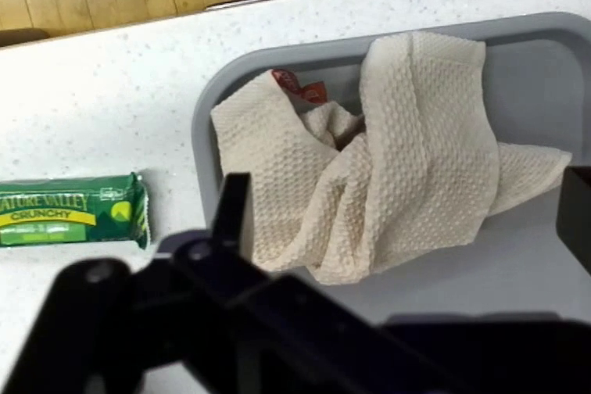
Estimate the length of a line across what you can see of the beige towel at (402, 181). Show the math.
Physical size ≈ 13.2 cm
Edge pixels: (362, 64), (426, 251)
Size in the image = √((426 − 362)² + (251 − 64)²) = 198 px
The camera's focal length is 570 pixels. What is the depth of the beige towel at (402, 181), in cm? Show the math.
Depth = focal length × physical size / size in the image = 570 × 13.2 / 198 = 38.0 cm
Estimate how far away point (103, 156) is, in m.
0.387
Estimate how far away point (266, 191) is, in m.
0.362
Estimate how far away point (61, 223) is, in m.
0.373
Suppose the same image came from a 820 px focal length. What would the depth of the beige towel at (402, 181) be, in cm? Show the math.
Depth = focal length × physical size / size in the image = 820 × 13.2 / 198 = 54.7 cm
